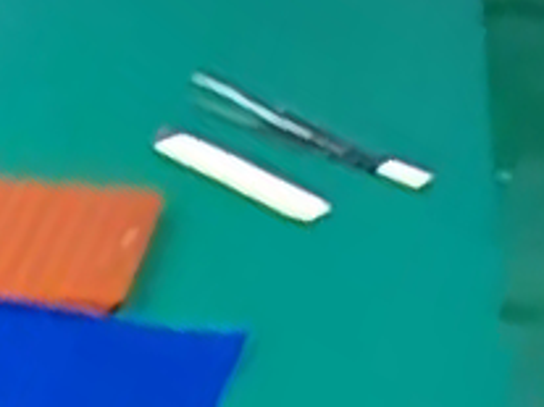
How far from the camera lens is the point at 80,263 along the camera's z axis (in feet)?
1.825

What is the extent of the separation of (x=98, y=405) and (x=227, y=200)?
153 mm

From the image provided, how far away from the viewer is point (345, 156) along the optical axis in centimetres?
66.5

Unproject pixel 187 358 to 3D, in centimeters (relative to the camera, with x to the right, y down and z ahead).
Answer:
(-2.9, 5.2, 52.3)

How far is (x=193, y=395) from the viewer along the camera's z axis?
0.508 metres

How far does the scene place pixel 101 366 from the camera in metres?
0.513

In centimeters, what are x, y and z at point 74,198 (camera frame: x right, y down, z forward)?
(-7.6, -0.2, 59.7)

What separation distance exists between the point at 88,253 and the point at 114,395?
0.077 meters

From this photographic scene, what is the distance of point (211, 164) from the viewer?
2.155 feet

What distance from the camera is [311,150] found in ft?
2.183

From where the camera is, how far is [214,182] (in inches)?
25.19

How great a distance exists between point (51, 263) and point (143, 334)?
4.7 cm

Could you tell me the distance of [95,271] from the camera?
55.5cm

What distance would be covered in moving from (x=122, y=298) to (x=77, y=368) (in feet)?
0.172

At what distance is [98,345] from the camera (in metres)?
0.524

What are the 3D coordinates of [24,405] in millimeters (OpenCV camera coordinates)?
(-79, 65, 492)
